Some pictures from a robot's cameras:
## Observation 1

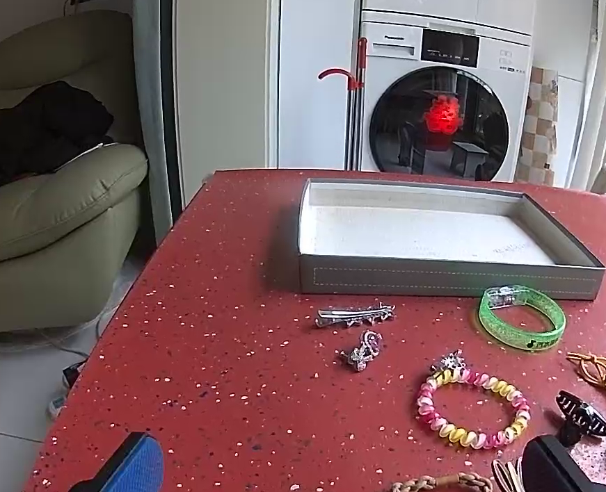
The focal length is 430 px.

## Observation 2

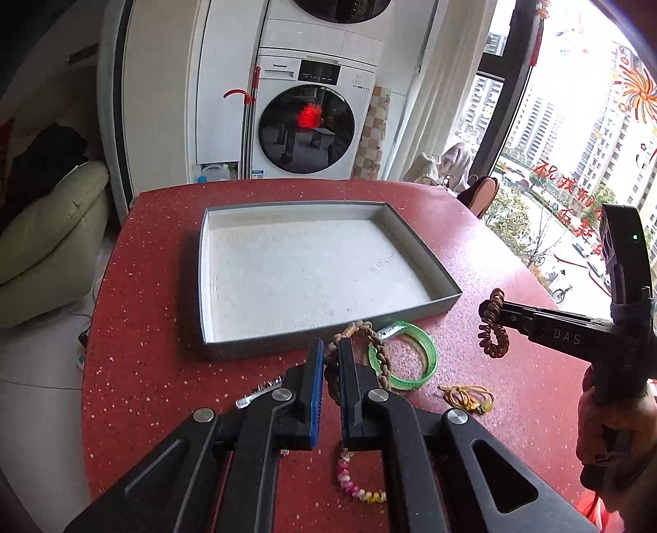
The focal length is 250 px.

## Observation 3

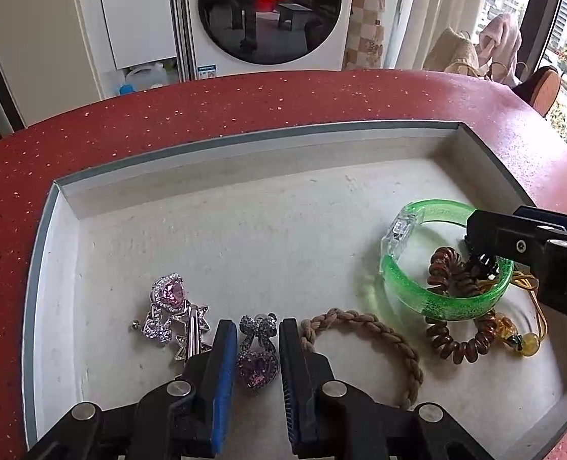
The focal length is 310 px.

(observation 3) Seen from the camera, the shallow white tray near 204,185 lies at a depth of 7.3 in.
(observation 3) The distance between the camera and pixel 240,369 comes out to 4.7 in.
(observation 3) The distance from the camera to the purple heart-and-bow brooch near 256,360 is 4.8 in.
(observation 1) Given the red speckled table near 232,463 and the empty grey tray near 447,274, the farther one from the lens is the empty grey tray.
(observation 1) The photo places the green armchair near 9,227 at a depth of 35.0 in.
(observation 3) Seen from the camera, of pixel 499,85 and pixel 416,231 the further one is pixel 499,85.
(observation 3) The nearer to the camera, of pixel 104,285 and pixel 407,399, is pixel 407,399.
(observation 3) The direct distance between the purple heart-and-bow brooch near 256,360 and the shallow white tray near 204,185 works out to 4.3 in.
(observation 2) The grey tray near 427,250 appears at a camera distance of 13.3 in.
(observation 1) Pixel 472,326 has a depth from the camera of 12.3 in.
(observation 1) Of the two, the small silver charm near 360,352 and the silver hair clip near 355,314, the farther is the silver hair clip.
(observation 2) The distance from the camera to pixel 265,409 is 2.7 in.
